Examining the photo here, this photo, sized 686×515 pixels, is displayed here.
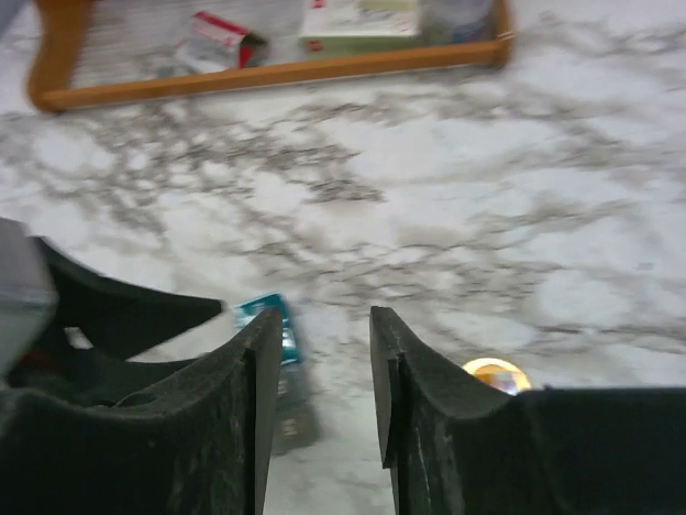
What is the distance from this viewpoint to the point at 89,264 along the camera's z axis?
0.40 m

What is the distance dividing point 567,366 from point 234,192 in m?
0.31

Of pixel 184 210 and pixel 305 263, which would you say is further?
pixel 184 210

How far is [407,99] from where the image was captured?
0.41 metres

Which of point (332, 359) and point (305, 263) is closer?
point (332, 359)

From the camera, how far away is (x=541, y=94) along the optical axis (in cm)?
39.4

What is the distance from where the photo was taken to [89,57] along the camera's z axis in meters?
0.51

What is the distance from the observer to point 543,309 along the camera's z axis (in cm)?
32.2

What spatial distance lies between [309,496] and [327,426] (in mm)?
48

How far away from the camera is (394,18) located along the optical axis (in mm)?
402

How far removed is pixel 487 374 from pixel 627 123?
0.29 metres

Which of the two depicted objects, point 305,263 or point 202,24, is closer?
point 305,263

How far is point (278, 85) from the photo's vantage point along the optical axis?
1.468ft

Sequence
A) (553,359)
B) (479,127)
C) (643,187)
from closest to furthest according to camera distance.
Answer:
(553,359) → (643,187) → (479,127)

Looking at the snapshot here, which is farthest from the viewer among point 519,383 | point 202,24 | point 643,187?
point 202,24

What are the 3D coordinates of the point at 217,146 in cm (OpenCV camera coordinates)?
(-12.5, -10.9, 43.0)

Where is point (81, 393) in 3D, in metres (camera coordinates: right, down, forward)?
(-0.098, 0.051, 0.162)

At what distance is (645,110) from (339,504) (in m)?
0.41

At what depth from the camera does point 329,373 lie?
1.080 ft

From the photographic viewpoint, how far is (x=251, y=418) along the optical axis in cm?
8.6

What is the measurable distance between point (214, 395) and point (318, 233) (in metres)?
0.30

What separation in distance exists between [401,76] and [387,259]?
7.63 inches

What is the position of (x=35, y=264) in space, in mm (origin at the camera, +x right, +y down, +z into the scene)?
(-94, 2, 132)
